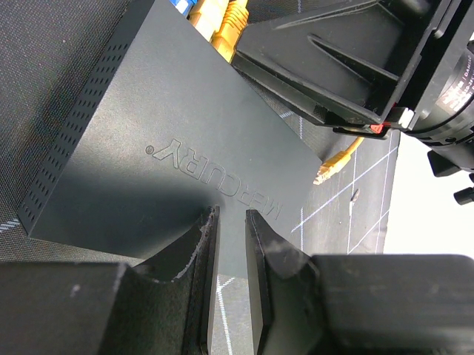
### A hand reaching in from which edge of the photo is less likely to knock the yellow plug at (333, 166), right or left?
left

### For someone facing the camera, would it be right to tell them the yellow connector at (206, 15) is on their left compared to the yellow plug?
no

